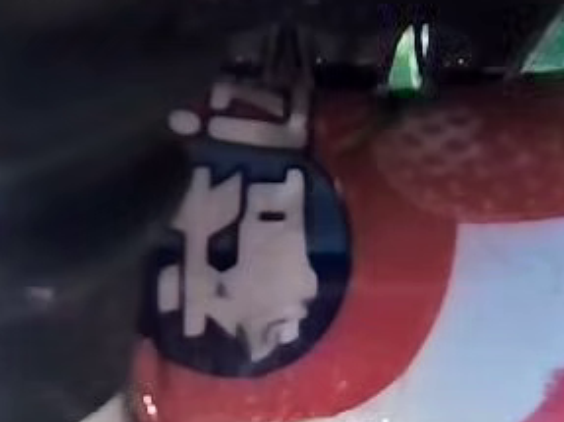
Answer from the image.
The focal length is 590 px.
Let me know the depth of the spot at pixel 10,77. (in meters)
0.073 m

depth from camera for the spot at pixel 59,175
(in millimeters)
83 mm

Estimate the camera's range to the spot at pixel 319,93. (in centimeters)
13.5 cm

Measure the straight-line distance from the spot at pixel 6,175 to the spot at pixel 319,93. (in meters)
0.075 m

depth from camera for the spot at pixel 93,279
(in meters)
0.089 m

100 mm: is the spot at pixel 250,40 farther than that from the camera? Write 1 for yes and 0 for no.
1

